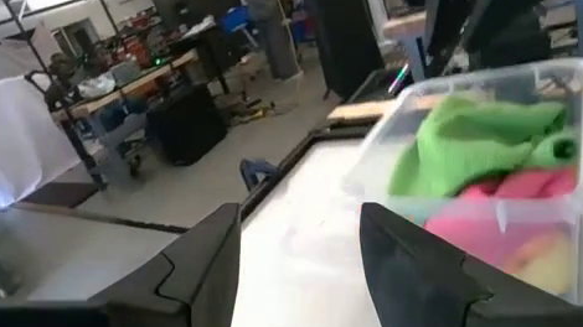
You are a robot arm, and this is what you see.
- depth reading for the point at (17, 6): 4.09 meters.
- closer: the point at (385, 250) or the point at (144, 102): The point at (385, 250).
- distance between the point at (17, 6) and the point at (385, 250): 5.27 meters.
